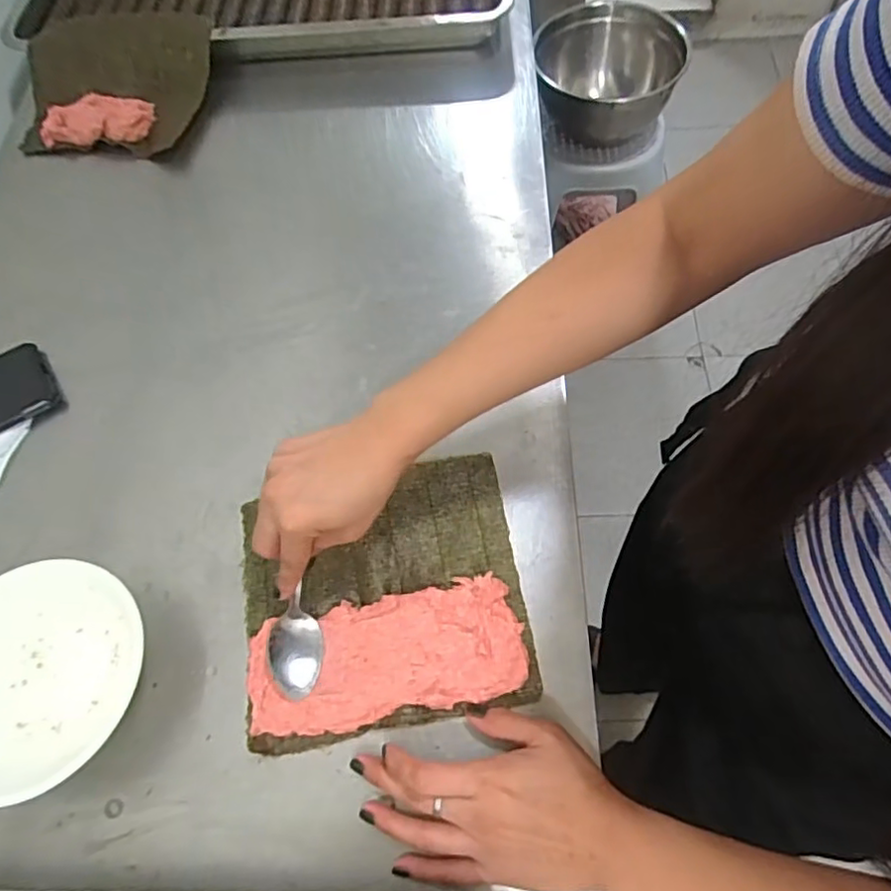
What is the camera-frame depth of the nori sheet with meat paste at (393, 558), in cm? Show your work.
Edges: (246, 632), (518, 573)
Physical size across the view: about 20.2 cm
Size in the image = sqrt((518 - 246)^2 + (632 - 573)^2) = 278 px
Focal length: about 610 px
Depth = focal length * physical size / size in the image = 610 * 20.2 / 278 = 44.3 cm
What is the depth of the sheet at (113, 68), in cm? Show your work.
Edges: (30, 80), (209, 80)
Physical size across the view: about 20.0 cm
Size in the image = 209 - 30 = 179 px
Depth = focal length * physical size / size in the image = 610 * 20.0 / 179 = 68.2 cm
